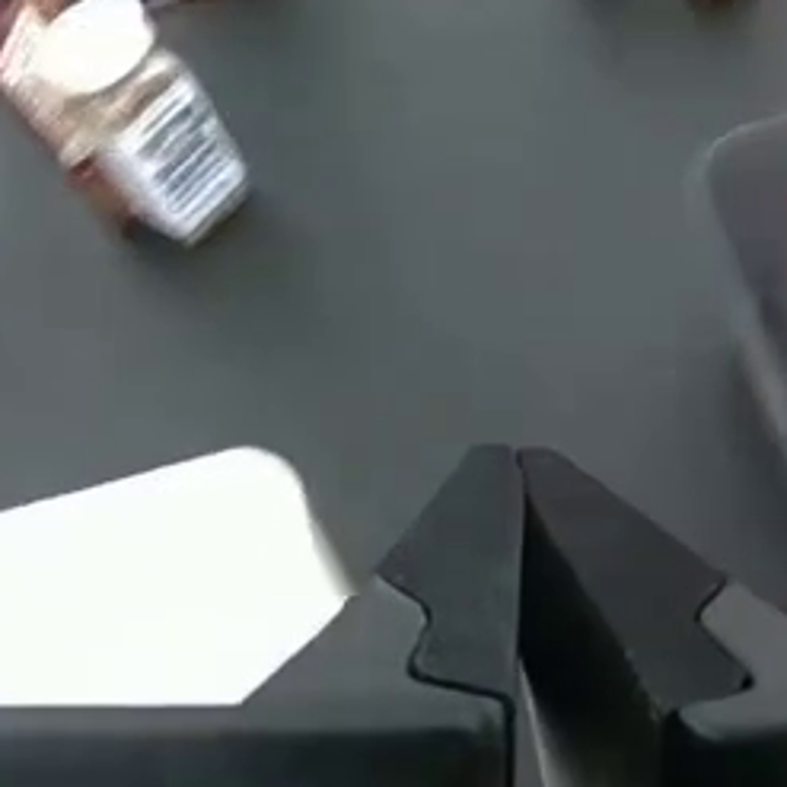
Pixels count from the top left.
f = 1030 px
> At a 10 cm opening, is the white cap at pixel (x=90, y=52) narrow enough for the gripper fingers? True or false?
True.
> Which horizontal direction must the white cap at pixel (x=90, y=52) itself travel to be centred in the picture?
Right.
